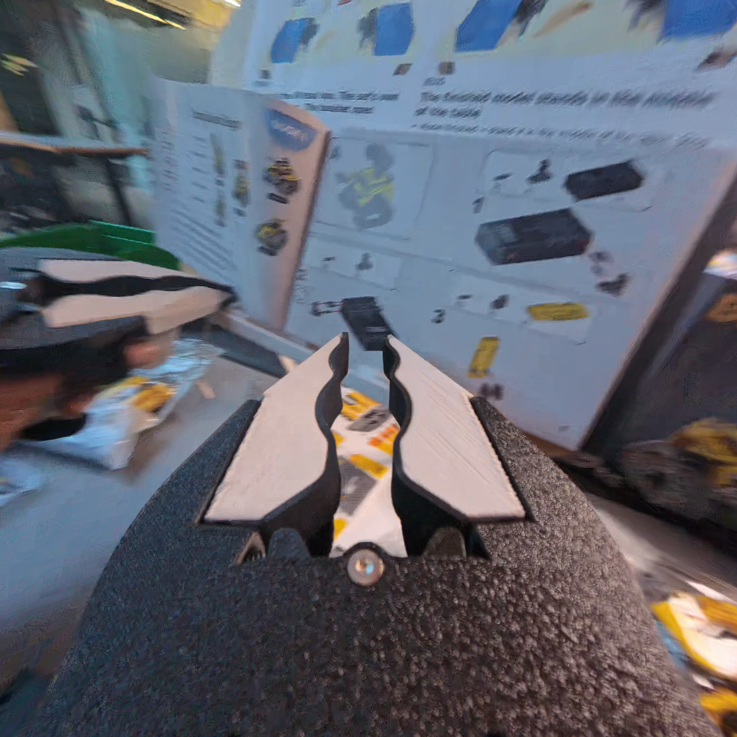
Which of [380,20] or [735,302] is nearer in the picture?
[380,20]

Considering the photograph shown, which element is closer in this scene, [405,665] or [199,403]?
[405,665]

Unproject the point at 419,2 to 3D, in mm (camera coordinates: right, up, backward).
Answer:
(27, 196, -166)

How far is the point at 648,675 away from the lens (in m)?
0.044

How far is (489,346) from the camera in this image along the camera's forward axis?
0.167 meters

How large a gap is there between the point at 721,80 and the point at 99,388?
13.99 inches

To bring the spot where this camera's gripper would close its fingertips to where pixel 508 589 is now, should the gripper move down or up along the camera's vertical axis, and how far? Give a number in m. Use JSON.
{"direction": "down", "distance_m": 0.049}

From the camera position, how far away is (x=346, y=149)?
0.184 metres

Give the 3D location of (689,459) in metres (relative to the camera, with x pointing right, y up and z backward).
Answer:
(0.276, -0.078, -0.266)

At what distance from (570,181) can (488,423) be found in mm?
135

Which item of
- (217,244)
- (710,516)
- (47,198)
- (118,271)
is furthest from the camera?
(47,198)

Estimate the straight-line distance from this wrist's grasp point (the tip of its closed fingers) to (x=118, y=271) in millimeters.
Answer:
174

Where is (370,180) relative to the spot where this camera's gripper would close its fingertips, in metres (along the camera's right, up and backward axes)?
(0.001, 0.096, -0.028)

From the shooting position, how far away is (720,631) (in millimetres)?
202

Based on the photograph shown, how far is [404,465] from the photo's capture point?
0.074 meters

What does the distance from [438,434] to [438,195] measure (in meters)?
0.143

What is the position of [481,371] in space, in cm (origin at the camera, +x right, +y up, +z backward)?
(6.2, -0.2, -17.0)

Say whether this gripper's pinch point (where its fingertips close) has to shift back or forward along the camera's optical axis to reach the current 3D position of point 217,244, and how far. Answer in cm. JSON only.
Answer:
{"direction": "forward", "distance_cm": 7.6}

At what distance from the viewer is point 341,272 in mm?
193

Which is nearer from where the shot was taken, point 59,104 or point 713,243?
point 713,243

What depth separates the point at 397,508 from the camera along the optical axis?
0.079m

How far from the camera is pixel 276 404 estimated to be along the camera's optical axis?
0.304 feet

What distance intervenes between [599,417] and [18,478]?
462 mm

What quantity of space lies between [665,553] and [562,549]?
332mm

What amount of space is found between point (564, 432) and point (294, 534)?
152mm

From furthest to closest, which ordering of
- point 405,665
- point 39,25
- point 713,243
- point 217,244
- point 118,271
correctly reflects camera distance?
point 39,25 > point 217,244 > point 118,271 > point 713,243 > point 405,665

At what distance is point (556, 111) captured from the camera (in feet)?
0.483
